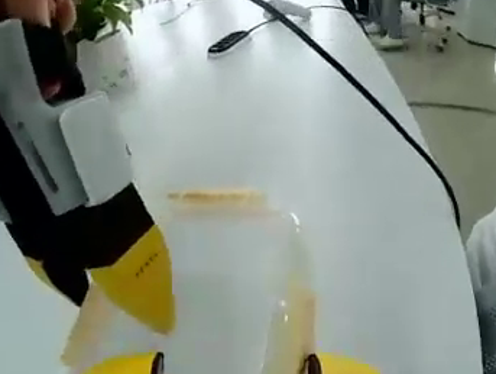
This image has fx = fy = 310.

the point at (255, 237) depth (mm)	248
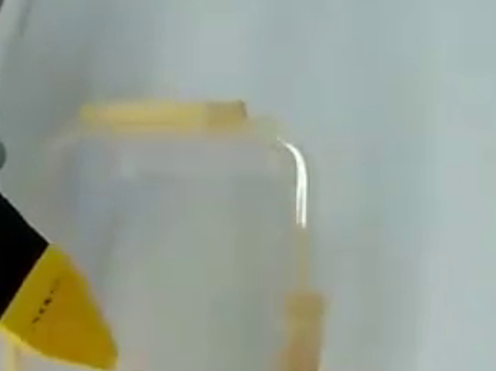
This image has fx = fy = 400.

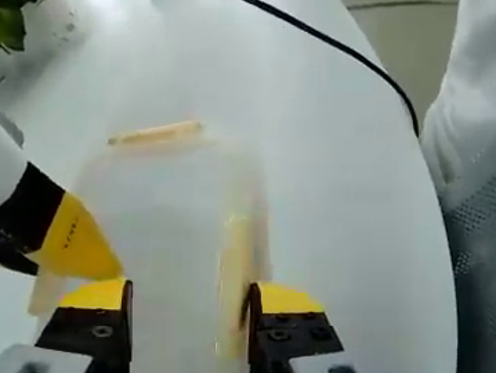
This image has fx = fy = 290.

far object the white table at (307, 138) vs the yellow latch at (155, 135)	yellow latch
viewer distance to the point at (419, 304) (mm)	153
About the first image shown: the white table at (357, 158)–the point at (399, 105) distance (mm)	131
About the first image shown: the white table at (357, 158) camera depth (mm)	293
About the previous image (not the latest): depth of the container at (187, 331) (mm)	193
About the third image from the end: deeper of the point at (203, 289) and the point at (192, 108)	point at (192, 108)
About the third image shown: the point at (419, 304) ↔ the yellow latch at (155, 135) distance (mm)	263
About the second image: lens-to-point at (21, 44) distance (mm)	248
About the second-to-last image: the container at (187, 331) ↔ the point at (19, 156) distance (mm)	153
